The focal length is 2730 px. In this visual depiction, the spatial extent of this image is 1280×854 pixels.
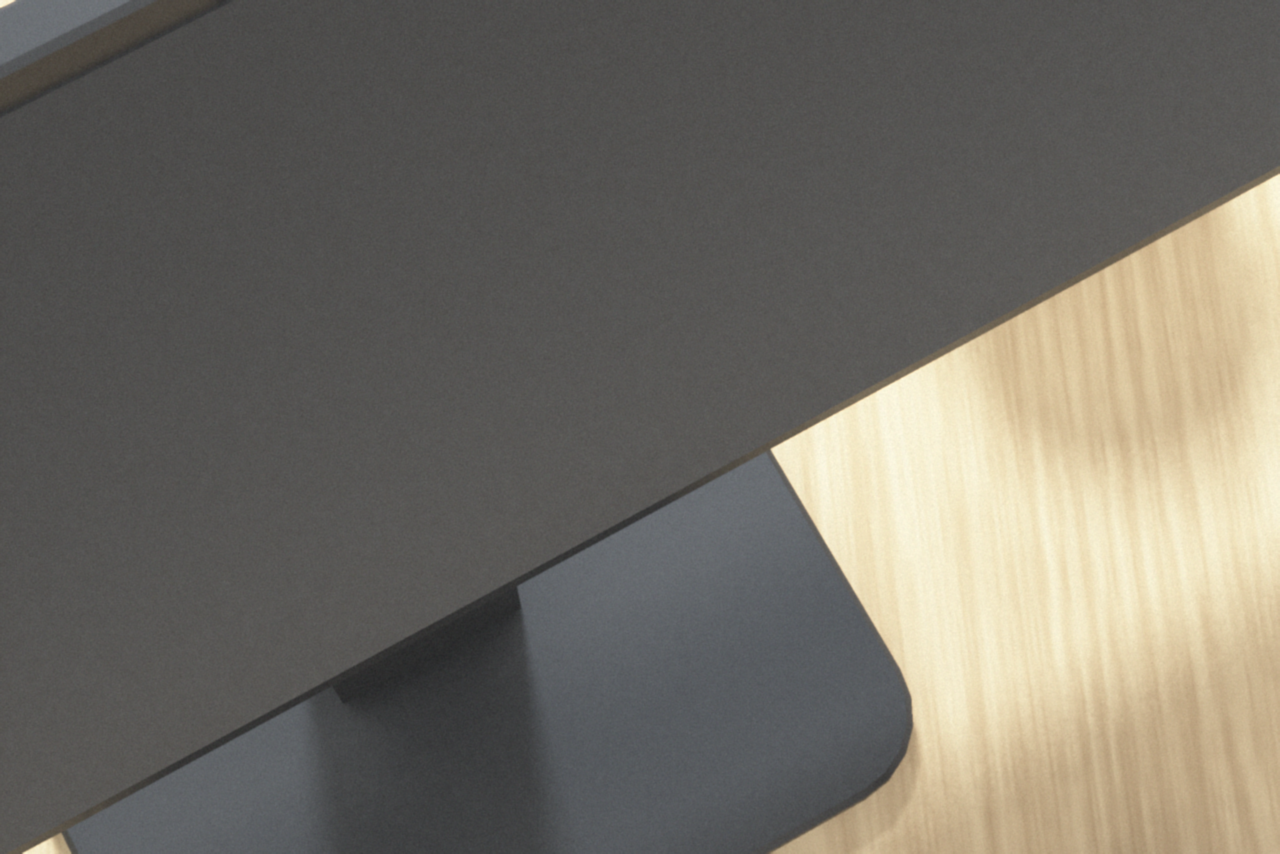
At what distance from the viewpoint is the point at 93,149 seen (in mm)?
339

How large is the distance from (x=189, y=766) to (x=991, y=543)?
0.229 m

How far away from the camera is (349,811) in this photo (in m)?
0.733

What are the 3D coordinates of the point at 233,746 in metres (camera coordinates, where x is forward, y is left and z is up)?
(0.738, 0.110, -0.086)

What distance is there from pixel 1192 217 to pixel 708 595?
16.6 centimetres

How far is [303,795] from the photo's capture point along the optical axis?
73.4 centimetres

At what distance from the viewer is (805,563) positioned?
2.465ft

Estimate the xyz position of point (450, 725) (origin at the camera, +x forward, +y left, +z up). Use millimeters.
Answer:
(739, 51, -81)

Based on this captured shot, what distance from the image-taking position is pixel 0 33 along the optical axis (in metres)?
0.313

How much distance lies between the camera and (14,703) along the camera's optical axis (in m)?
0.539

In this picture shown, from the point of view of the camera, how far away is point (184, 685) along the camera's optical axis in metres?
0.594

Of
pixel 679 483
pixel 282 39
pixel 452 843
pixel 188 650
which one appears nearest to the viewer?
pixel 282 39

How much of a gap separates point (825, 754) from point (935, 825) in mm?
36

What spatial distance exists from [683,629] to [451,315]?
293mm

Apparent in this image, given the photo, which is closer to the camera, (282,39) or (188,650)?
(282,39)

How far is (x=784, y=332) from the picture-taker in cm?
59.0

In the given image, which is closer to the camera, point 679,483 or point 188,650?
point 188,650

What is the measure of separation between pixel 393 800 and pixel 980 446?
0.192 m

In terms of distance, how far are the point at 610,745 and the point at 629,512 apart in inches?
3.83

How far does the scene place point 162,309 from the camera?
15.64 inches

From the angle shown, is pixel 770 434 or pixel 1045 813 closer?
pixel 770 434

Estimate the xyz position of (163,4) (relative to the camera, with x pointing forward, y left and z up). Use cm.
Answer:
(31.6, 5.5, 4.9)

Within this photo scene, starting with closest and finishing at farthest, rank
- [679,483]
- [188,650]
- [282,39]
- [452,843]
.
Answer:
[282,39]
[188,650]
[679,483]
[452,843]
